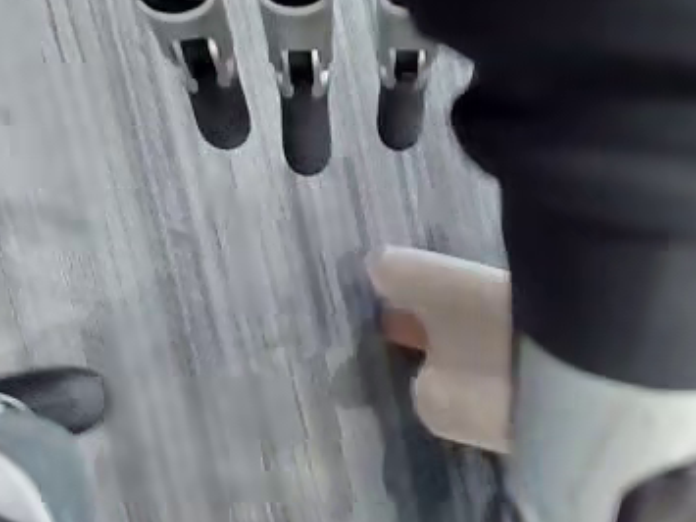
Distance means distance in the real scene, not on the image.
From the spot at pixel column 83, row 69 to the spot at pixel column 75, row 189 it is eleven centimetres.
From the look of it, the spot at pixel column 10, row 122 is fifty-two centimetres from the camera.
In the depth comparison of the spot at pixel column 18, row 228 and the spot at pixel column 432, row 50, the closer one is the spot at pixel column 432, row 50.
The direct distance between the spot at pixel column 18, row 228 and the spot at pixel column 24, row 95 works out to twelve centimetres.
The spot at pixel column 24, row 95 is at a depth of fifty-three centimetres.
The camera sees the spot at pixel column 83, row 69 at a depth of fifty-five centimetres.
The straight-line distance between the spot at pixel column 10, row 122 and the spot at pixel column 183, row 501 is thirty-nine centimetres.
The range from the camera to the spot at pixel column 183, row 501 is sixty centimetres.
